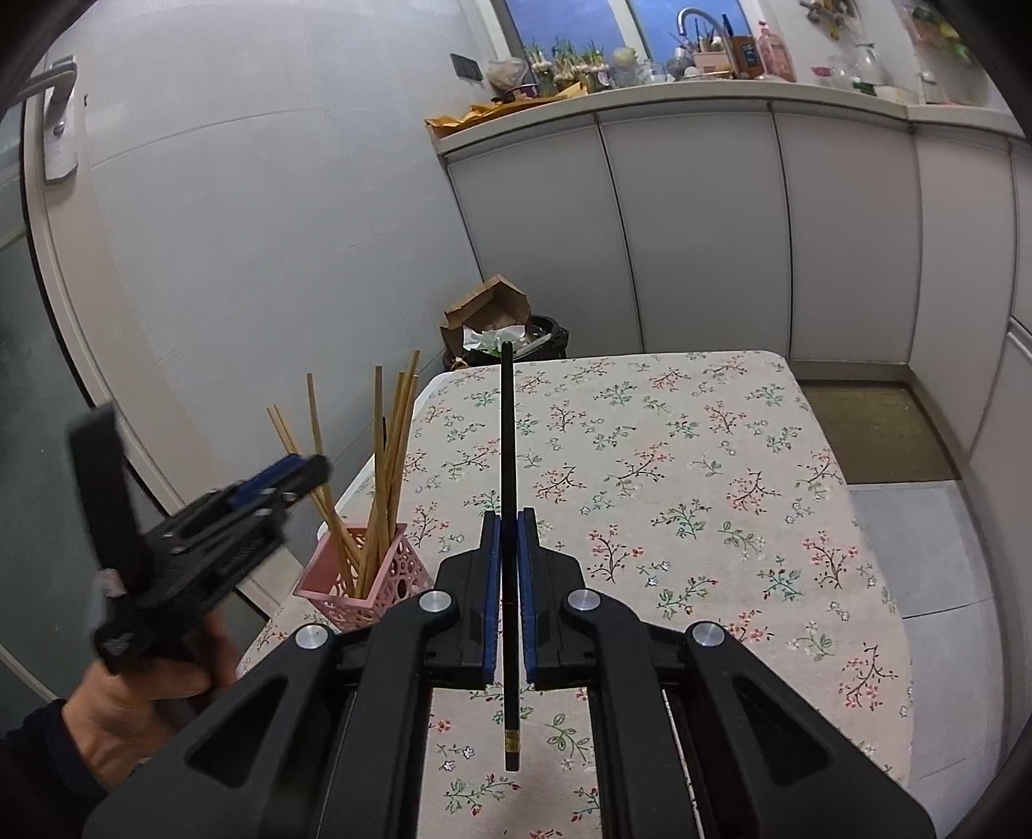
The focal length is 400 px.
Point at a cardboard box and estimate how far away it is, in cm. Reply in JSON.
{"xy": [496, 304], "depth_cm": 91.3}
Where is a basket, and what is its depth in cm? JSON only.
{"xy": [403, 575], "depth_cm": 28.3}
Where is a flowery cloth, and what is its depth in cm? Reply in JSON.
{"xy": [689, 479], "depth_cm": 36.9}
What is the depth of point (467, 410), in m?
0.58
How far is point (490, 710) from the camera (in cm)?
24.0
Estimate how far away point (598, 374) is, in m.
0.56
